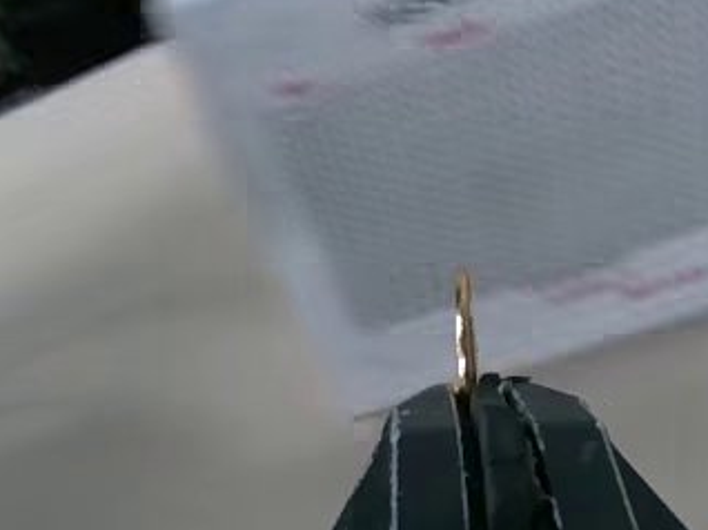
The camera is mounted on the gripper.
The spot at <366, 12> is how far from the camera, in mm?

214 mm.

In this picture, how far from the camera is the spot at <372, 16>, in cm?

21.5 cm.

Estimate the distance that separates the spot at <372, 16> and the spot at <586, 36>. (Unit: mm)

53 mm.

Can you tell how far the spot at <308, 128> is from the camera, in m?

0.228 m.

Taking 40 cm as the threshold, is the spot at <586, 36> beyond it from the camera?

No.

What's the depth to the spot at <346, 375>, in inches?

10.6 in.

